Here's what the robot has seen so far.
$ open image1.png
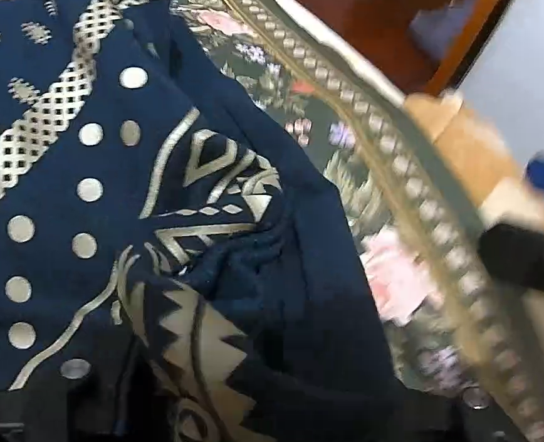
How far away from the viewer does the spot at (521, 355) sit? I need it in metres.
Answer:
About 0.199 m
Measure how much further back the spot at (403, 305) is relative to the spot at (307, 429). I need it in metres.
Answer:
About 0.137 m
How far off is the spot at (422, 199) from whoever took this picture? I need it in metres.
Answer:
About 0.245 m
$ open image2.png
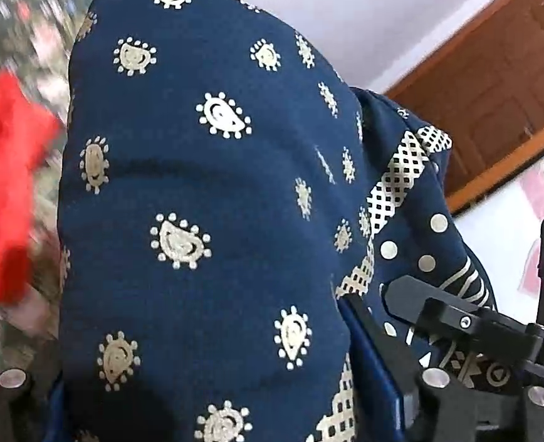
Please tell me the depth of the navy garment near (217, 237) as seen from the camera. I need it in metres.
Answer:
About 0.078 m
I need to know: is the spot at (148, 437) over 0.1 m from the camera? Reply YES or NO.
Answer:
NO
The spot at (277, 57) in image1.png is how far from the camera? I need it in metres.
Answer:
About 0.315 m
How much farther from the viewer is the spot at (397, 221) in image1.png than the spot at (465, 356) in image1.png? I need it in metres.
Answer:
About 0.039 m
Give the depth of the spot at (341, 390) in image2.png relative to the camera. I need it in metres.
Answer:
About 0.086 m
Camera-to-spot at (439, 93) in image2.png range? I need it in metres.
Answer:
About 1.893 m
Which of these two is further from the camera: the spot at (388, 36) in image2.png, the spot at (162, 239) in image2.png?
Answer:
The spot at (388, 36) in image2.png
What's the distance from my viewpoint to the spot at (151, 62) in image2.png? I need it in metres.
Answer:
About 0.084 m
